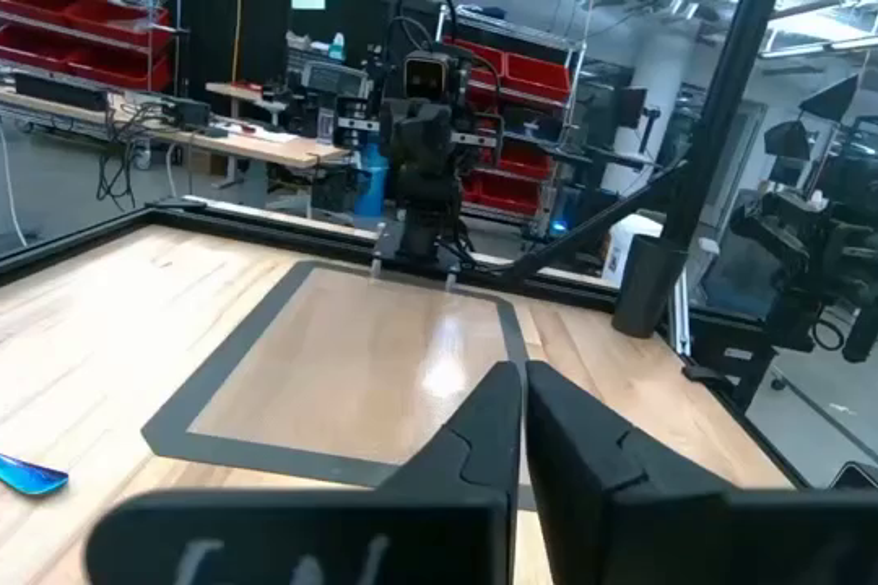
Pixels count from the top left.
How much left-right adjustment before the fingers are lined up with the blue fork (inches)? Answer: 9.9 in left
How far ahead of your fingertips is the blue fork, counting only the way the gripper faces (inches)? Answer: 5.4 in
